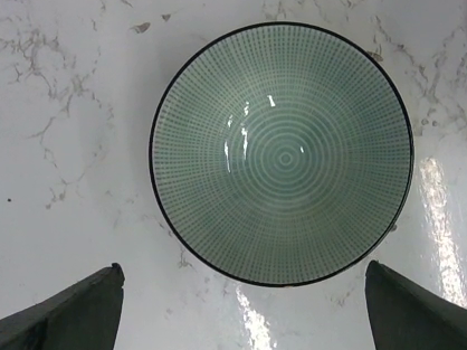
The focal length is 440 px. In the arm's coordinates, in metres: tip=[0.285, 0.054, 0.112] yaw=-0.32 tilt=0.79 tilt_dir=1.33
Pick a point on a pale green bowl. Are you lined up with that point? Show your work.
Pale green bowl: at (283, 151)
Where the gripper would land, going straight down: (254, 246)
Offset right in the image: about 0.014 m
Offset up in the image: about 0.047 m
Image right, in the arm's axes = (cos(yaw), sin(yaw)) = (cos(-0.32), sin(-0.32)) = (0.949, -0.315)
Image up, in the arm's axes = (-sin(yaw), cos(yaw)) = (0.315, 0.949)
Move = offset right * image right + offset up * image up = 0.014 * (0.949, -0.315) + 0.047 * (0.315, 0.949) = (0.028, 0.040) m
Goal = tip + move = (0.285, 0.054) + (0.028, 0.040) = (0.313, 0.094) m
Length of the move = sqrt(0.028^2 + 0.040^2) = 0.049 m
Lined up (within 0.02 m)? 0.049 >= 0.02, so no
